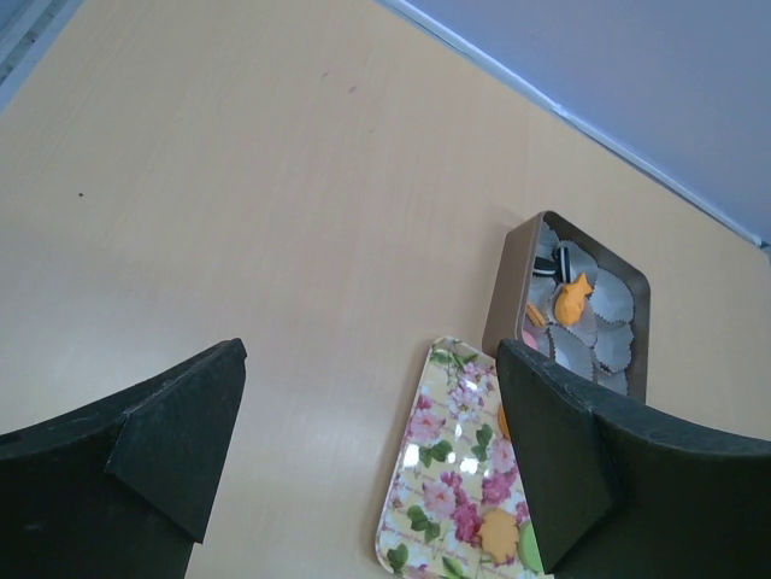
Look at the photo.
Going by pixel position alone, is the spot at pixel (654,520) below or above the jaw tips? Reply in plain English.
In the camera image, the spot at pixel (654,520) is below the jaw tips.
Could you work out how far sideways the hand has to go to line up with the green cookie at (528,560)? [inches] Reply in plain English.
I'd say 5.2 in right.
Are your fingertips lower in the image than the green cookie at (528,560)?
No.
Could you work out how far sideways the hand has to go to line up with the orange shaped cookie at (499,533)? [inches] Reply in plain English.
I'd say 4.1 in right.
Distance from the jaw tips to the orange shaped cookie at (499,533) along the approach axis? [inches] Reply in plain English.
The orange shaped cookie at (499,533): 0.6 in.
